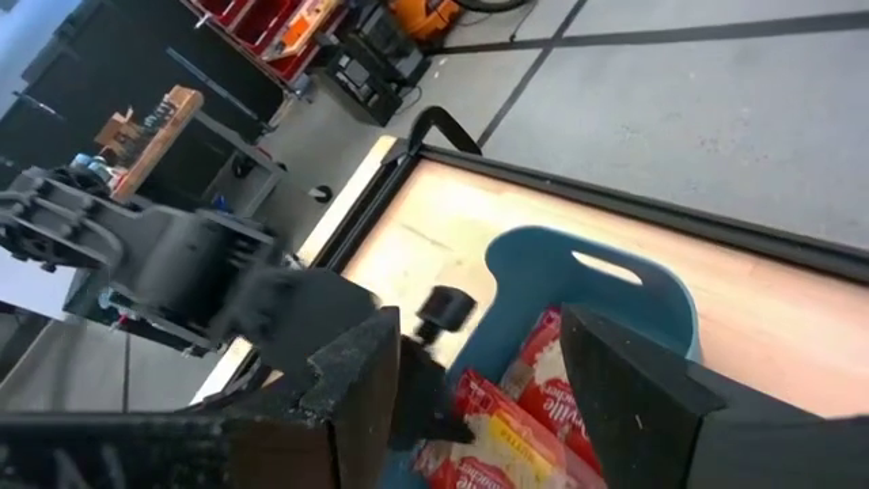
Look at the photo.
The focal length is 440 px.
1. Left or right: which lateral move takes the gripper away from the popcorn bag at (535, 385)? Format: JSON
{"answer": "left"}
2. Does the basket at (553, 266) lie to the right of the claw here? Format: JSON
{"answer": true}
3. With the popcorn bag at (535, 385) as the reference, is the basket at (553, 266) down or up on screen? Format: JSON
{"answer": "up"}
